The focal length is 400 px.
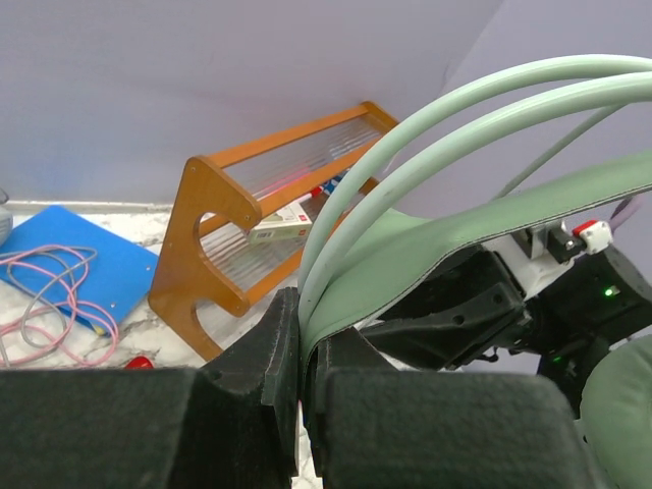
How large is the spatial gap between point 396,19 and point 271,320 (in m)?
0.741

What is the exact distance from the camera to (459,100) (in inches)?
3.99

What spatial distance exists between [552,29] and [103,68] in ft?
2.518

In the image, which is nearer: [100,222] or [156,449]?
[156,449]

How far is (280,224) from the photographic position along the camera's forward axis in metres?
0.622

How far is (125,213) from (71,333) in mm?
263

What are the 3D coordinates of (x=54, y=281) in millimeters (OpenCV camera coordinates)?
(-395, 46, 567)

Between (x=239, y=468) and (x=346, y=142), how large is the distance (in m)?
0.696

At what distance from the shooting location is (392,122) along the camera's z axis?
31.98 inches

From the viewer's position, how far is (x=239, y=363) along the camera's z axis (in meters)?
0.080

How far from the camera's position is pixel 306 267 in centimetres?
11.6

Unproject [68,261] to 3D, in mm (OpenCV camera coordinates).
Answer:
(-400, 18, 606)

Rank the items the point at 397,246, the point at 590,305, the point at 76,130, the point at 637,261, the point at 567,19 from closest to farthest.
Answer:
the point at 397,246 < the point at 590,305 < the point at 76,130 < the point at 637,261 < the point at 567,19

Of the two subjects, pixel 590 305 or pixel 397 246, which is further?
pixel 590 305

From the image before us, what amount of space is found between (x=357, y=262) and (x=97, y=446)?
0.086 m

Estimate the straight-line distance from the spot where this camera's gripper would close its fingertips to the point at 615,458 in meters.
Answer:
0.146

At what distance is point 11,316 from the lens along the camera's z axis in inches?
21.07

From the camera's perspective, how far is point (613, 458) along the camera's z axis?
168 mm

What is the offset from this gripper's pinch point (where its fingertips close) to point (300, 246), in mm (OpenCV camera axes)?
(-45, -25, 551)

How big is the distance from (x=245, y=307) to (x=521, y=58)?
2.343 feet

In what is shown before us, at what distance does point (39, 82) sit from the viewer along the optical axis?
528mm

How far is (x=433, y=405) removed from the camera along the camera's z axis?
3.2cm

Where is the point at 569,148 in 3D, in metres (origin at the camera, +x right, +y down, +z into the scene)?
(0.442, -0.186, 0.726)

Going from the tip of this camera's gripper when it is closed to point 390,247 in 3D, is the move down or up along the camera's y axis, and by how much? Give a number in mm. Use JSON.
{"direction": "up", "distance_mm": 19}

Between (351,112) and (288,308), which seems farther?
(351,112)

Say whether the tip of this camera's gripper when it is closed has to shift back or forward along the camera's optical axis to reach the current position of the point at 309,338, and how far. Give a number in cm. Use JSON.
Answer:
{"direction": "back", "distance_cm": 4.6}

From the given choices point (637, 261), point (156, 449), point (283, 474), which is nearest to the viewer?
point (156, 449)
